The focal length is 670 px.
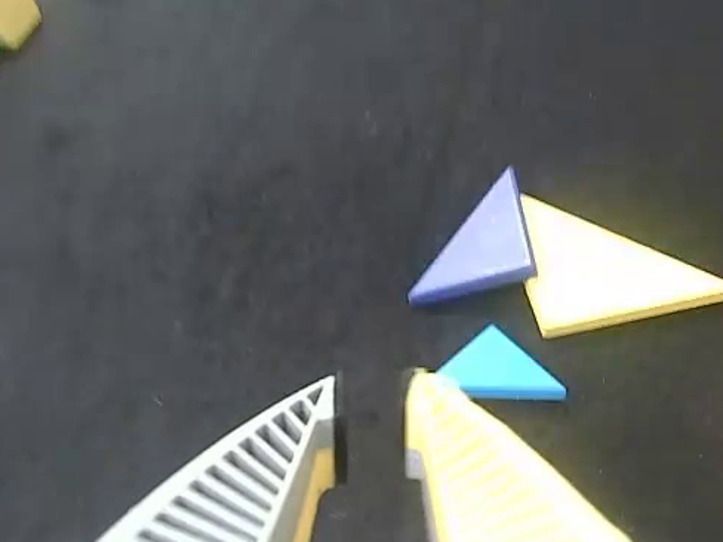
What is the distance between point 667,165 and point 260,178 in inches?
6.86

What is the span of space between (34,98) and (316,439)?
31.7 cm

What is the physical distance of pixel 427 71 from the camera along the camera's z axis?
0.33m

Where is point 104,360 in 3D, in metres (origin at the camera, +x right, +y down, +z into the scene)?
(-0.100, 0.035, 0.265)

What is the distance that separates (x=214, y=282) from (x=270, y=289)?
0.03 meters

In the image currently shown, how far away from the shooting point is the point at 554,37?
1.076ft

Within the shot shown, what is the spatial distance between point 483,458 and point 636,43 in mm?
276

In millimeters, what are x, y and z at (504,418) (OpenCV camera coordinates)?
(49, 50, 230)

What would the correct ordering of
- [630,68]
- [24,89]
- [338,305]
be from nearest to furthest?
[338,305] < [630,68] < [24,89]

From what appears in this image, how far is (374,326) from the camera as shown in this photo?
0.840 feet

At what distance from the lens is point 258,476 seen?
3.91 inches

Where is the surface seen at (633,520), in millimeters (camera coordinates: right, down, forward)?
(84, 77, 207)

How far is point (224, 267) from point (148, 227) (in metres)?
0.04

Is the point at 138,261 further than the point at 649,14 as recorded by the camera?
No

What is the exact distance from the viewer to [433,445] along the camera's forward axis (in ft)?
0.36

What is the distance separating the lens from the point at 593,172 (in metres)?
0.28

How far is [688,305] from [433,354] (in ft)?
0.30

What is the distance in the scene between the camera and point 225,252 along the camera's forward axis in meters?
0.28

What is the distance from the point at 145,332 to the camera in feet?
0.89

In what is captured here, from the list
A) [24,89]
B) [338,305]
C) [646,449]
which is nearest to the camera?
[646,449]

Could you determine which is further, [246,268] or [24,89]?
[24,89]

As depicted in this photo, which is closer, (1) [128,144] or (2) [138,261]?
(2) [138,261]

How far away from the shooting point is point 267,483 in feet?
0.32
